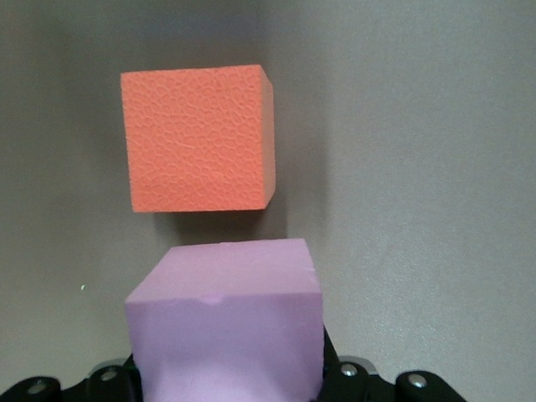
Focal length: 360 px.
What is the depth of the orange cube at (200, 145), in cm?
15.0
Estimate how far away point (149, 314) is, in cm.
10.6
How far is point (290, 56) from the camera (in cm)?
19.9
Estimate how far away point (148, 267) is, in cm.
22.9
